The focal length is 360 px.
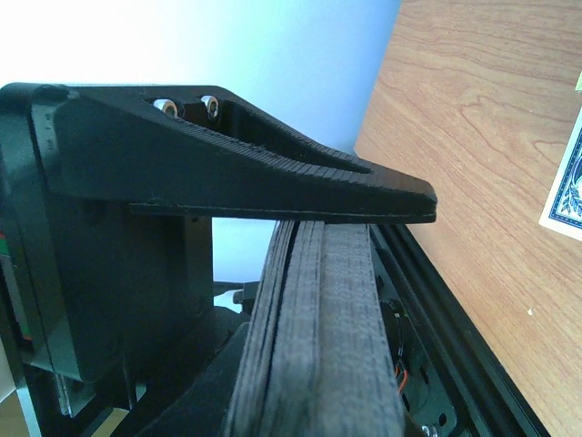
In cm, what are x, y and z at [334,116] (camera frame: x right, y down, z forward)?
(6.3, -14.8, 52.5)

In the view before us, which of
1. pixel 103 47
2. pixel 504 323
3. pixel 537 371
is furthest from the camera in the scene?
pixel 103 47

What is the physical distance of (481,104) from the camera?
0.869ft

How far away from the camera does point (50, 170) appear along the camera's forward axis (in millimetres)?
71

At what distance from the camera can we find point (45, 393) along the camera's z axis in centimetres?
9.8

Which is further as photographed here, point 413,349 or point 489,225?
point 413,349

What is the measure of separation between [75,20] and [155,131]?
480mm

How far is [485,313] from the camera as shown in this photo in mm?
240

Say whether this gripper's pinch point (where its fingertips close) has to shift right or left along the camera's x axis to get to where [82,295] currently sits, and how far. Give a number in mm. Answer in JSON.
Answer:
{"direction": "left", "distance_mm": 50}

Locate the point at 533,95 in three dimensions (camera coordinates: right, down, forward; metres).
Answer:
(0.152, -0.077, 0.221)

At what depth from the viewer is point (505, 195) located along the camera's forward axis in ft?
0.770

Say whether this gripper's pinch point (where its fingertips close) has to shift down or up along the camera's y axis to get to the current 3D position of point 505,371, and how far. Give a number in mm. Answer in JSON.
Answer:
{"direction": "down", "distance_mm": 64}

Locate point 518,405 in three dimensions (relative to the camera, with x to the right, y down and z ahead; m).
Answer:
(0.137, 0.113, 0.213)

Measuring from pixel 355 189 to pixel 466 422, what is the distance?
0.820ft

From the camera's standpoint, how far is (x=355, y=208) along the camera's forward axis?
8.3cm

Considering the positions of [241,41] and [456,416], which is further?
[241,41]

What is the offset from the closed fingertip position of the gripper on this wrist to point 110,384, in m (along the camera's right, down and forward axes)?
(-0.051, 0.012, 0.002)

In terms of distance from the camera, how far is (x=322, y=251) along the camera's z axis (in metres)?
0.079

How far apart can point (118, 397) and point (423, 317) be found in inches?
10.63

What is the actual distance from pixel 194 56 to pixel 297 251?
0.459 metres

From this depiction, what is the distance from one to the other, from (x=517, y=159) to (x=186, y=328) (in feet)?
0.734

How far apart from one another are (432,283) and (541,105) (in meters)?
0.161

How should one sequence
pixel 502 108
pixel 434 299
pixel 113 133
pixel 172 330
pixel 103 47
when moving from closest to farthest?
pixel 113 133, pixel 172 330, pixel 502 108, pixel 434 299, pixel 103 47

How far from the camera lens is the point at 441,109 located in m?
0.314

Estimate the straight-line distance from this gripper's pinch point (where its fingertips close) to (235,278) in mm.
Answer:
599

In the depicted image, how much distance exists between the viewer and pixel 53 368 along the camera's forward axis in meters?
0.087

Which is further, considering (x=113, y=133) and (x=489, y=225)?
(x=489, y=225)
